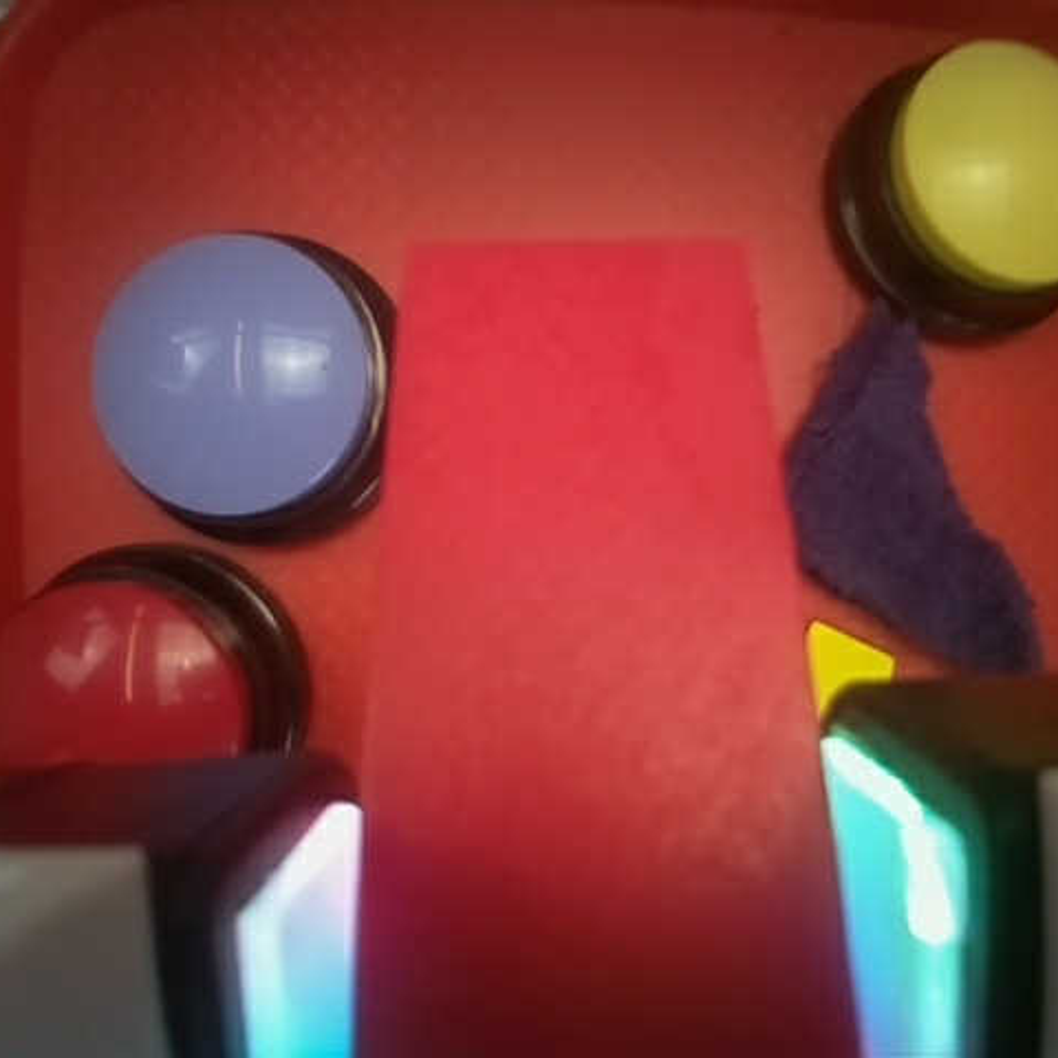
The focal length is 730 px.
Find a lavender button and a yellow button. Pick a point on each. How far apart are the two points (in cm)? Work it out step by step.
Lavender button: pixel (236, 373), depth ≈ 17.6 cm
Yellow button: pixel (1006, 148), depth ≈ 18.4 cm
Offset in the image plane ≈ 20.7 cm
Depth offset = 18.4 - 17.6 = 0.8 cm
Total distance = √(offset in the image plane² + depth offset²) = √(20.7² + 0.8²) = 20.7 cm
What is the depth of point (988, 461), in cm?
22.9
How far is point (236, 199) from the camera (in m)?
0.206
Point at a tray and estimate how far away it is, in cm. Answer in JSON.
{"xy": [373, 131], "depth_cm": 20.9}
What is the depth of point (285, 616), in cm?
20.8
